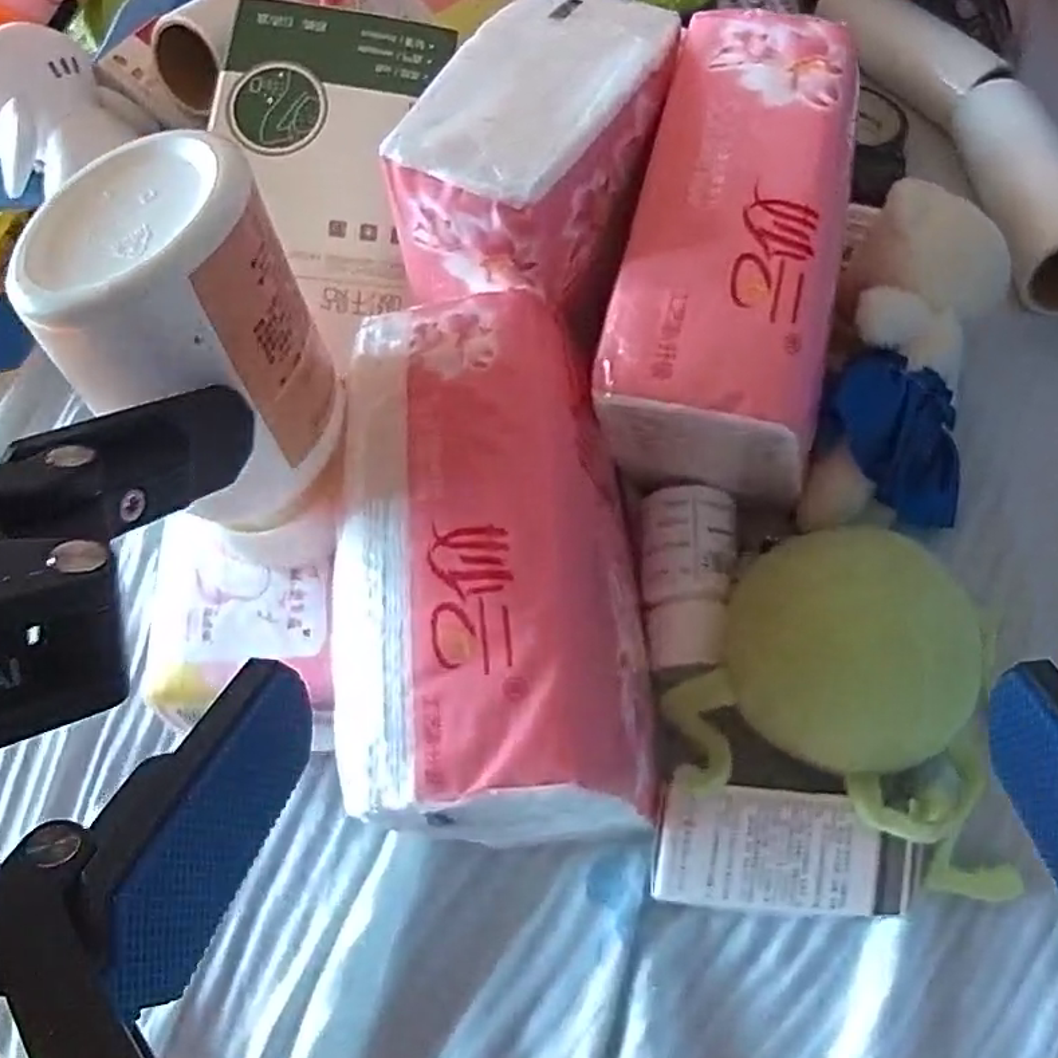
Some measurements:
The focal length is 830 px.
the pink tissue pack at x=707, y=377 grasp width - 1.9 inches
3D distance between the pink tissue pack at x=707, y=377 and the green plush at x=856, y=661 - 3.0 inches
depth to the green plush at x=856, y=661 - 7.2 inches
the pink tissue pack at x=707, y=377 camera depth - 6.8 inches
